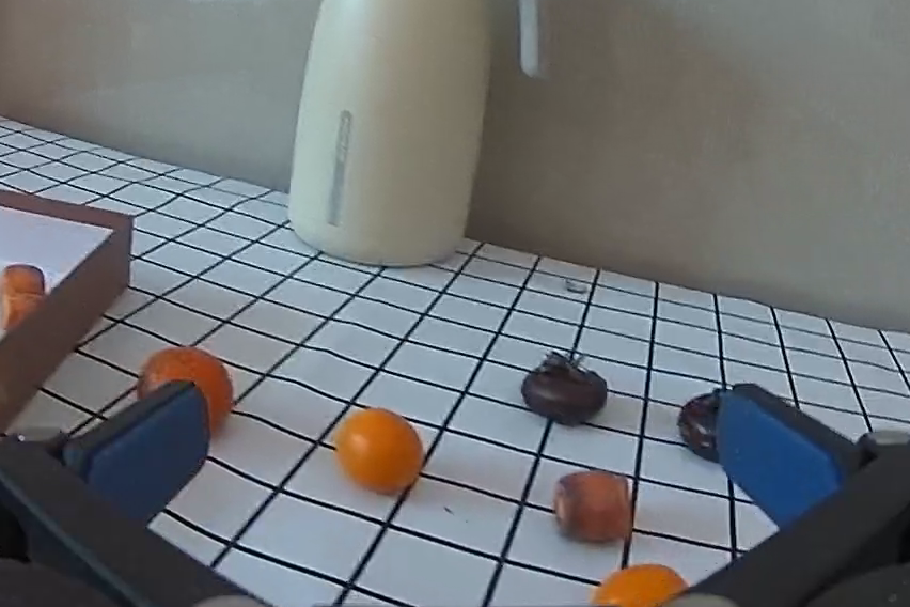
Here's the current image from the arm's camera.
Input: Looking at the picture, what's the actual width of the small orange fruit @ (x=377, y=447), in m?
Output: 0.04 m
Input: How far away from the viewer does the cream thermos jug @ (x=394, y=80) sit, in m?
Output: Roughly 0.52 m from the viewpoint.
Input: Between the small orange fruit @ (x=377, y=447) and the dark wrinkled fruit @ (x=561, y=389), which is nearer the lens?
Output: The small orange fruit sits closer.
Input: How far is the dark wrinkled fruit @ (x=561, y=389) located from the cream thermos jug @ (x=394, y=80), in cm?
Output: About 24 cm apart.
